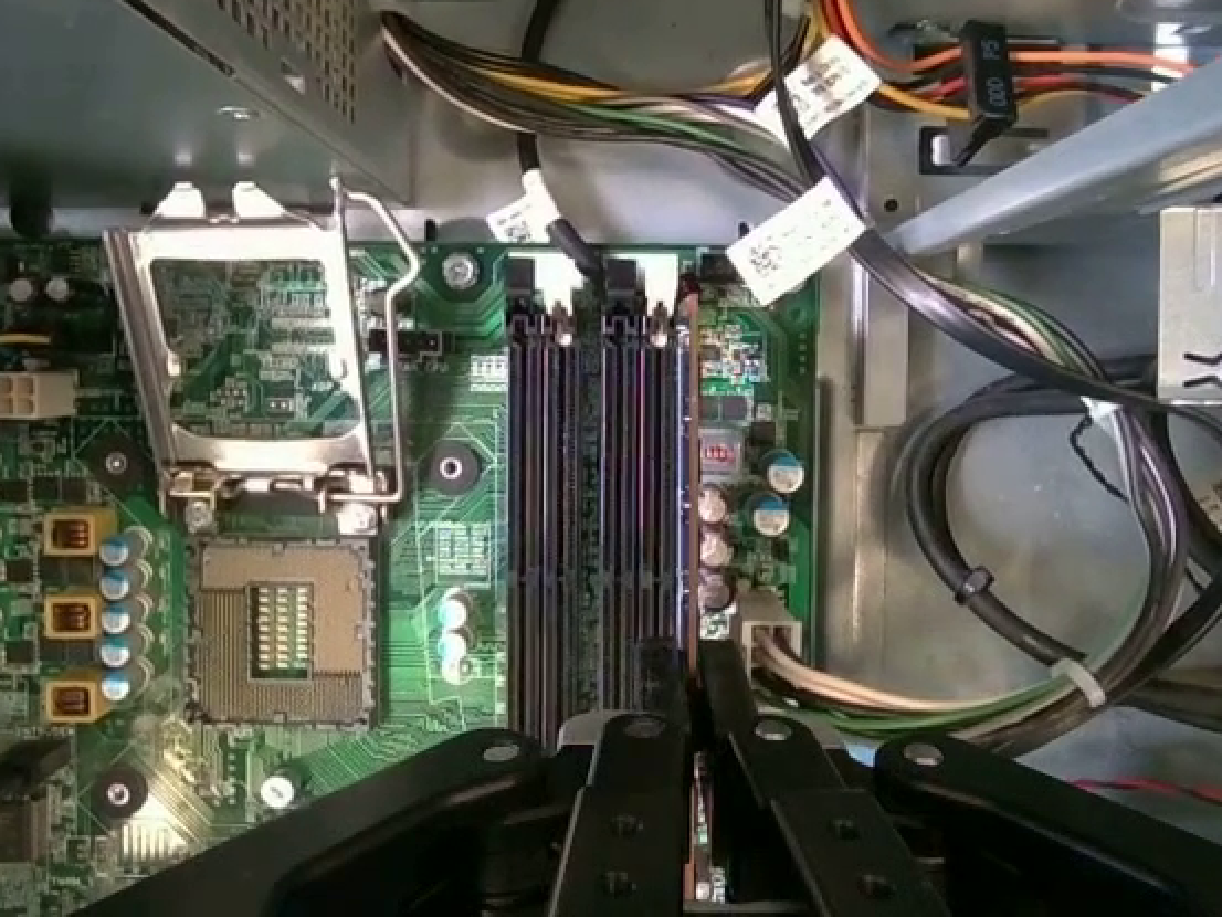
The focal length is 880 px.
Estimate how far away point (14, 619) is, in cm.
19.4
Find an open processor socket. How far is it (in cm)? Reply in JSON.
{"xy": [286, 630], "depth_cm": 19.4}
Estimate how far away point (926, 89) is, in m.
0.174
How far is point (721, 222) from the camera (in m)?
0.201
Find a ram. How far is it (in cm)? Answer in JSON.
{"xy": [688, 478], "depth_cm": 18.6}
